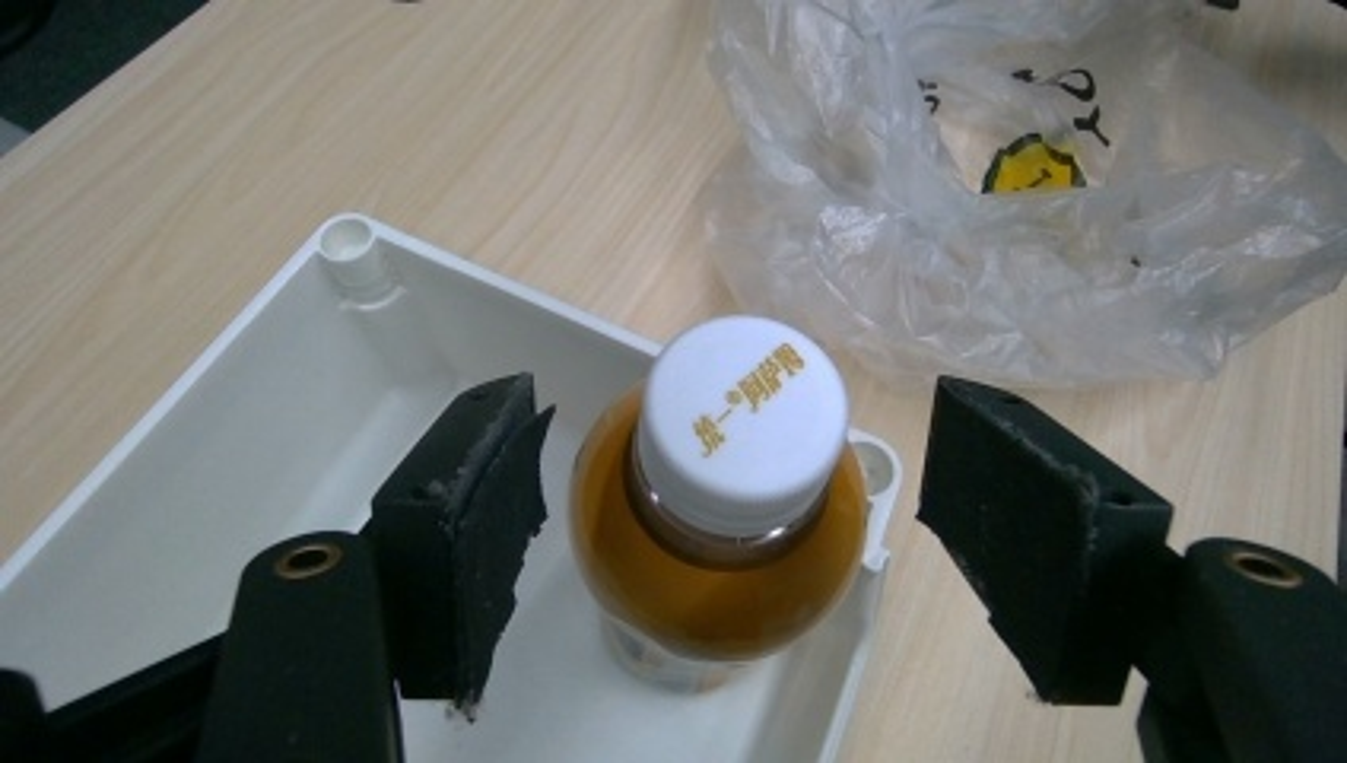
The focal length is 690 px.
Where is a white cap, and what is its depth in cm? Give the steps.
Pixel: (741, 430)
Edges: (721, 535), (764, 320)
Apparent size = √((764 − 721)² + (535 − 320)²) = 219 px
Physical size ≈ 3.2 cm
Distance = focal length × physical size / apparent size = 690 × 3.2 / 219 = 10.1 cm
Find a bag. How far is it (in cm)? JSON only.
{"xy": [1021, 205], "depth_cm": 26.3}
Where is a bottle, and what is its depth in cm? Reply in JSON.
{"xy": [716, 484], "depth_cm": 9.3}
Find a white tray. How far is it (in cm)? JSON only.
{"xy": [379, 325], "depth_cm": 24.3}
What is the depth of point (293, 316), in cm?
21.7
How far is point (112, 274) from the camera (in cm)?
30.3
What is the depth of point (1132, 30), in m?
0.370
